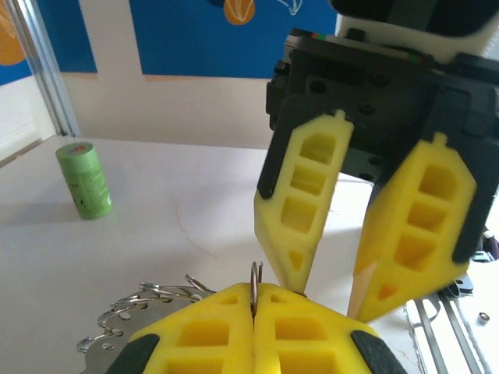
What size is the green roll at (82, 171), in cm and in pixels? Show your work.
Actual size ≈ 11.3 cm
Edge pixels: (72, 143), (99, 216)
Size in the image = √((99 - 72)² + (216 - 143)²) = 78 px
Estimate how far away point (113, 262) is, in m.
0.391
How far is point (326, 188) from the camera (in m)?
0.102
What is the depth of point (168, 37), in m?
0.643
